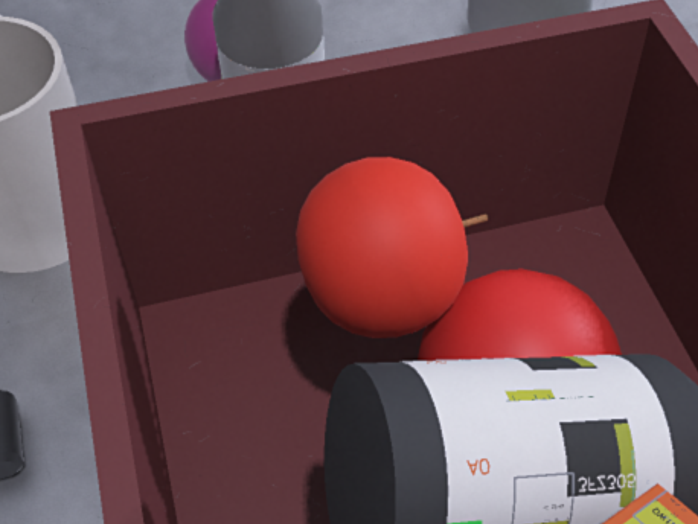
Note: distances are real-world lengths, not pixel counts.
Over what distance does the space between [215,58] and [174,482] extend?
9.22 inches

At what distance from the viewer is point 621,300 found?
485 millimetres

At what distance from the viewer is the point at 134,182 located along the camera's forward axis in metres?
0.43

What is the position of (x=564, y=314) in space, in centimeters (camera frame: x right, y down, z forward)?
(7.7, 1.9, 36.4)

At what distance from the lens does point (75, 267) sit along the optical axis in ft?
1.17

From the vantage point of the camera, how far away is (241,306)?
19.25 inches

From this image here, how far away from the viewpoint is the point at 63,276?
1.665 ft

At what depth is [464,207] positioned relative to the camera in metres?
0.50

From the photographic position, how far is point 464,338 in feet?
1.20

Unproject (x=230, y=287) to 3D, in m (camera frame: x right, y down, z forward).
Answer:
(-0.057, 0.012, 0.497)

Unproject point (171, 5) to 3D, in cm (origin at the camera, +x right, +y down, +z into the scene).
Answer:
(-10.9, -15.7, 64.2)

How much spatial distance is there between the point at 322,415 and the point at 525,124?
15.9 cm

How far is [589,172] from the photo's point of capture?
0.50 m

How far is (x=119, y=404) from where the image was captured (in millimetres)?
320
